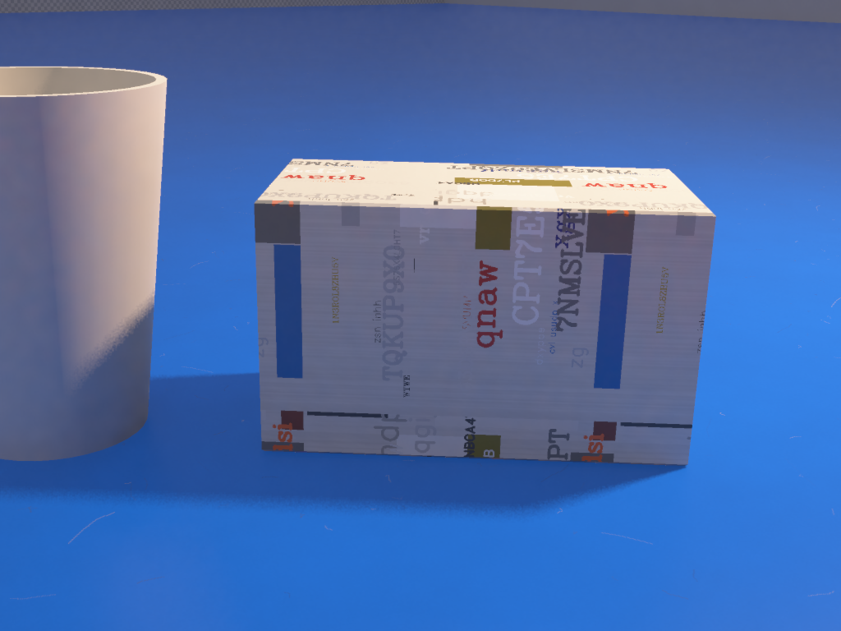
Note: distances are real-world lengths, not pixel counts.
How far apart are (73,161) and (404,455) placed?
0.408 ft

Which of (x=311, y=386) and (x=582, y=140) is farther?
(x=582, y=140)

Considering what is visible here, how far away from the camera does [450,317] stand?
0.294 meters

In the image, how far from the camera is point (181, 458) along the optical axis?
30.5cm

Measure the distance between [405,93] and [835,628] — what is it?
1.003m

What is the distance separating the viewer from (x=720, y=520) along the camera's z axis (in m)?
0.277

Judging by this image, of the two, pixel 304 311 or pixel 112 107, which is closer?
pixel 112 107

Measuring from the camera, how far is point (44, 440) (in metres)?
0.299

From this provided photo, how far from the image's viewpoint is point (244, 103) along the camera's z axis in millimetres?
1067

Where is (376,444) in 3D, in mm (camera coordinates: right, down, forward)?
(-13, 38, 308)

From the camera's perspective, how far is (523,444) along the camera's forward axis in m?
0.306

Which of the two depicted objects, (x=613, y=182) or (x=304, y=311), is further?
(x=613, y=182)

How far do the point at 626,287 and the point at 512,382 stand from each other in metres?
0.042

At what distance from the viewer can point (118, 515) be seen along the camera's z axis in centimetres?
27.3

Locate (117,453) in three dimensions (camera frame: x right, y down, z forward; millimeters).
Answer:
(-90, 41, 308)

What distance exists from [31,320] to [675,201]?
7.16 inches

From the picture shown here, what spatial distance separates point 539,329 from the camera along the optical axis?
0.295 metres
